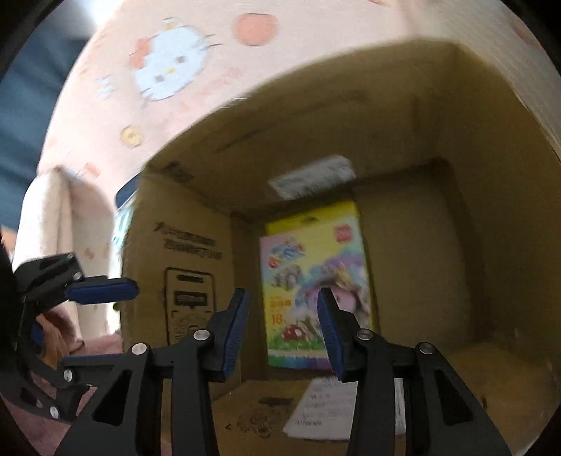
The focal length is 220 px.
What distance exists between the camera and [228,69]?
0.27 metres

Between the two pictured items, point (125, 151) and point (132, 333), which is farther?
point (125, 151)

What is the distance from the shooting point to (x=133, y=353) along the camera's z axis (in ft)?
0.20

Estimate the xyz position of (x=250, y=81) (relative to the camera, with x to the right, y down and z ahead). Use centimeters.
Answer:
(-5.1, -25.3, 29.2)

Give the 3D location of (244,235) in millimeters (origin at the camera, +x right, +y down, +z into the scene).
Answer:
(-49, 0, 290)

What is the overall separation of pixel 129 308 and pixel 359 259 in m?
0.23

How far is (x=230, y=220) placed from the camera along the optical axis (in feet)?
0.92

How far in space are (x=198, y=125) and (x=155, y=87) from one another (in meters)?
0.27

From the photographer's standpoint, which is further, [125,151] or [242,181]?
[125,151]

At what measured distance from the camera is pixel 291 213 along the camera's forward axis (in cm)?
28.2

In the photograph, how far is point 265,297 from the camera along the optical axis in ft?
0.88

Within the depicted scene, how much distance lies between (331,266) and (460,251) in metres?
0.15

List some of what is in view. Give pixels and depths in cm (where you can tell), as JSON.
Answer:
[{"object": "box wall", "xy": [420, 140]}, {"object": "pack", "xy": [309, 266], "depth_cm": 25.4}, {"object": "white label", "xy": [336, 410]}]

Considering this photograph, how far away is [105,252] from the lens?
57.1 centimetres

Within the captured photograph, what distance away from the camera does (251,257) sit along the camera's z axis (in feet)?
0.94

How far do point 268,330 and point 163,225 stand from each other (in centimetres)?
17.4

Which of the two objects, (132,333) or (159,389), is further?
(132,333)

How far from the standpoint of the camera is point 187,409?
0.04m
